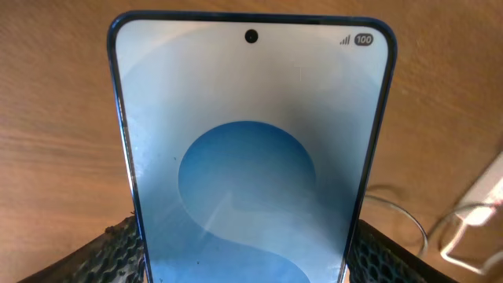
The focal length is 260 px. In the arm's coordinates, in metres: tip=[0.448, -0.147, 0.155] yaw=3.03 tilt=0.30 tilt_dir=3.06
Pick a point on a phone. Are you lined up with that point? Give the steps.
Phone: pixel (252, 90)
Going straight down, the gripper lands at: (249, 232)
Error right in the picture ≈ -0.001 m
Error up in the picture ≈ 0.054 m
Picture right, in the arm's axes = (cos(yaw), sin(yaw)) = (cos(3.03), sin(3.03)) = (-0.994, 0.111)
Picture up, in the arm's axes = (-sin(yaw), cos(yaw)) = (-0.111, -0.994)
Move = error right × picture right + error up × picture up = -0.001 × (-0.994, 0.111) + 0.054 × (-0.111, -0.994) = (-0.005, -0.054) m
Goal = tip + move = (0.448, -0.147) + (-0.005, -0.054) = (0.443, -0.201) m
Length of the move = √((-0.005)² + (-0.054)²) = 0.054 m
Lined up (within 0.02 m)? 0.054 ≥ 0.02, so no
